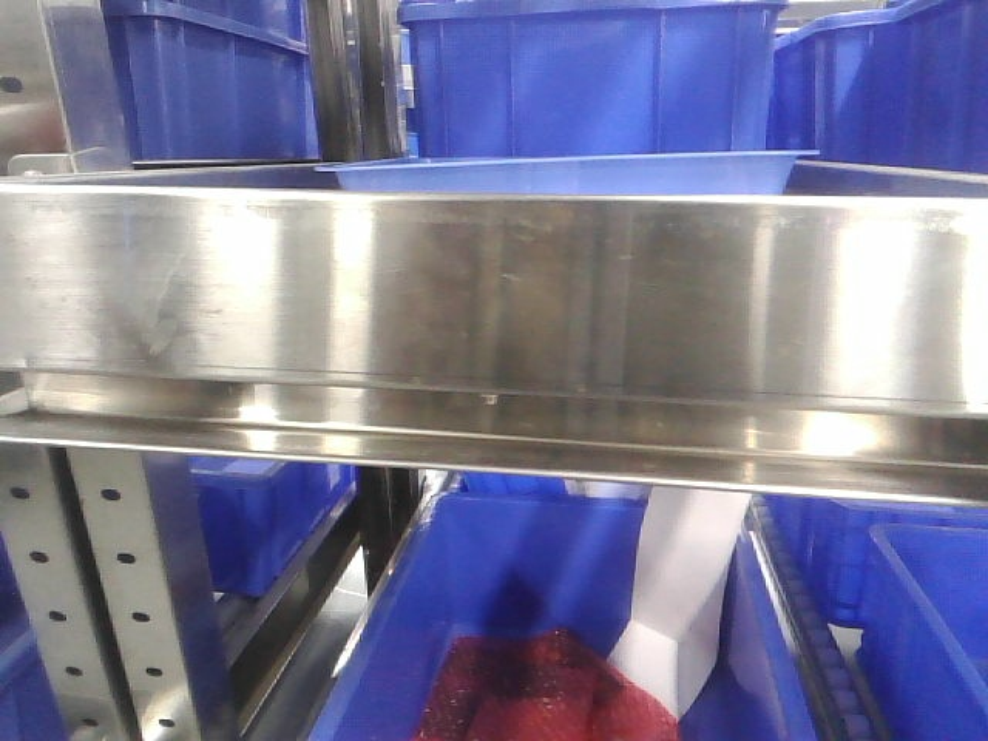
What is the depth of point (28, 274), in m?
0.280
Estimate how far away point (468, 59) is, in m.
0.726
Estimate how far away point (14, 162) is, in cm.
40.6
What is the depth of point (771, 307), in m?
0.246
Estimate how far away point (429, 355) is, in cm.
26.8
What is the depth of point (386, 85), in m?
1.010
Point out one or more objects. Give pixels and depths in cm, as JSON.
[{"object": "blue bin", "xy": [905, 576], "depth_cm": 76.1}]
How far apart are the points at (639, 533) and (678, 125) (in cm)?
43.7
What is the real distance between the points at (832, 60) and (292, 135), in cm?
67.9
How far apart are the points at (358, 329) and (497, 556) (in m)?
0.677
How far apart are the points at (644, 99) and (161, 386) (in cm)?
54.9
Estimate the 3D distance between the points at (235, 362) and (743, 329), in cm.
17.9
